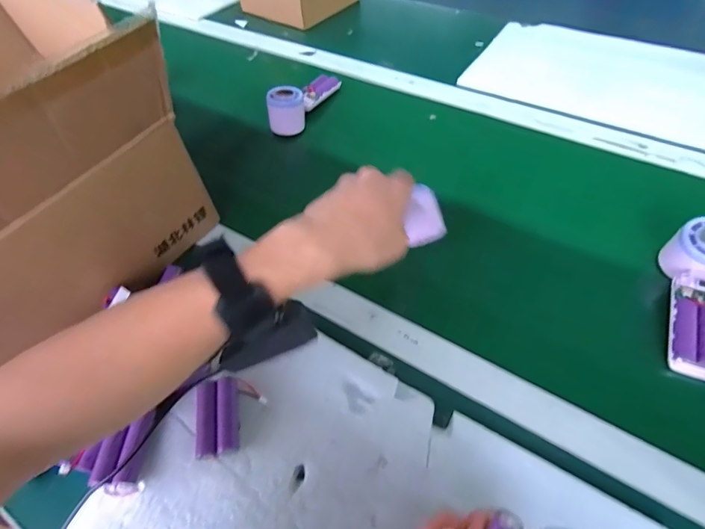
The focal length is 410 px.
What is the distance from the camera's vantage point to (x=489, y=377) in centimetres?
41.6

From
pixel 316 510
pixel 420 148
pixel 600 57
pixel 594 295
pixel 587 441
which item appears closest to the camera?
pixel 316 510

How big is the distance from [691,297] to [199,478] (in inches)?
19.60

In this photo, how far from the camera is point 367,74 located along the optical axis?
0.750 m

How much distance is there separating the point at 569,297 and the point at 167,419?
491 mm

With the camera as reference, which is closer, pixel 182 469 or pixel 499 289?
pixel 182 469

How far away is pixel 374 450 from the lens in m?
0.361

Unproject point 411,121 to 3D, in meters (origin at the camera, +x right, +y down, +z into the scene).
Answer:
(0.095, -0.233, 0.675)

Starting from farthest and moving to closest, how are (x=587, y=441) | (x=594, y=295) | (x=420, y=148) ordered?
1. (x=420, y=148)
2. (x=594, y=295)
3. (x=587, y=441)

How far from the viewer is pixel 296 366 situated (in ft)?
1.320

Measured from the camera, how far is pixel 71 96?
1.002ft

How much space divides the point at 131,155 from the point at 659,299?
0.582 metres

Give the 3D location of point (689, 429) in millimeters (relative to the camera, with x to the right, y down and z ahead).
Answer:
(330, 162, 405)

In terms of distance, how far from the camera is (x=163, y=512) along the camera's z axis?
1.115 feet

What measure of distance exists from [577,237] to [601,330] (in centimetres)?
12.5

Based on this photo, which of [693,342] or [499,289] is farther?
[499,289]

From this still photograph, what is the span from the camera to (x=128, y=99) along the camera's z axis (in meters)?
0.354

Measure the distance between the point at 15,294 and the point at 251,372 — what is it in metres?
0.211

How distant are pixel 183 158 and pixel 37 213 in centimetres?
15.3

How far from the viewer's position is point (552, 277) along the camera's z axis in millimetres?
561

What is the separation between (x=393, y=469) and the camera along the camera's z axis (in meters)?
0.351

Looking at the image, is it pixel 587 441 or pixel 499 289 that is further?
pixel 499 289

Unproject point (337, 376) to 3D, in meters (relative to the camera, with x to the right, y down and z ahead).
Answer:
(-0.014, 0.108, 0.399)
